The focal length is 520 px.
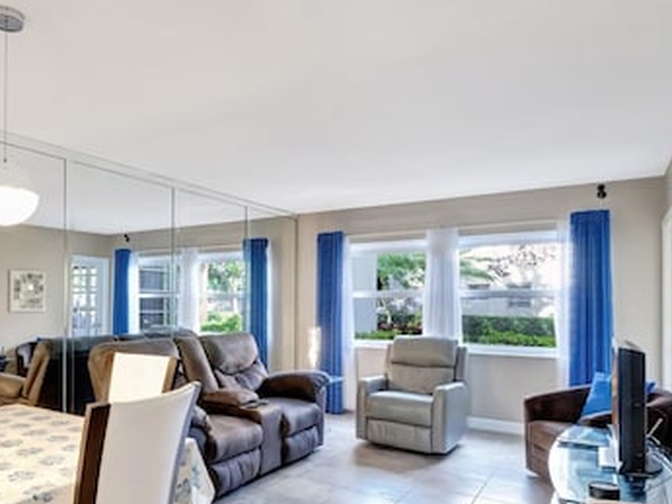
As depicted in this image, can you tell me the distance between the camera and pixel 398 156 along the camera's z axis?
415 centimetres

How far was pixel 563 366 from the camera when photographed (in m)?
5.34

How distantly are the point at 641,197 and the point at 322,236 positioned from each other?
295cm

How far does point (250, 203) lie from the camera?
5757 millimetres

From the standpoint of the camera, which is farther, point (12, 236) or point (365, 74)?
point (12, 236)

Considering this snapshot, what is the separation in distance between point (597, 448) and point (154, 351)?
274 cm

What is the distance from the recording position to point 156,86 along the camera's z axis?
261 centimetres

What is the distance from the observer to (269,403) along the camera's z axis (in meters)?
4.07

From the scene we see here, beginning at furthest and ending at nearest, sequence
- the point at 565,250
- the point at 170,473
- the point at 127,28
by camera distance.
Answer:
the point at 565,250 → the point at 127,28 → the point at 170,473

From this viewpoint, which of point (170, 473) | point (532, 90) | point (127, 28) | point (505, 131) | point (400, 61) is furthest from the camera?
point (505, 131)

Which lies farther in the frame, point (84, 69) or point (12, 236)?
point (12, 236)

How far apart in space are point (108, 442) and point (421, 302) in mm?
5018

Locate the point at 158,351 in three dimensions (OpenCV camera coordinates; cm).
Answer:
(-131, 73, 361)

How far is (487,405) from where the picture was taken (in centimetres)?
564

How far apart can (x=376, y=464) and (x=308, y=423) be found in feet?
2.02

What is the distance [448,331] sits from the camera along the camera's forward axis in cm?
566

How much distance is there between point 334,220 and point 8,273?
12.9 ft

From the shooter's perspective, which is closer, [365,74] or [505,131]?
[365,74]

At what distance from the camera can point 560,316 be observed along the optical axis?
549 centimetres

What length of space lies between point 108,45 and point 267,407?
2.72 m

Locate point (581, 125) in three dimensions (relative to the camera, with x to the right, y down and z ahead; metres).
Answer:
(1.41, -0.73, 3.68)

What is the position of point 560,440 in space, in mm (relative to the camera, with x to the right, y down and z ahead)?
(1229, 1096, 3235)

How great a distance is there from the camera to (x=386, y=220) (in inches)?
243
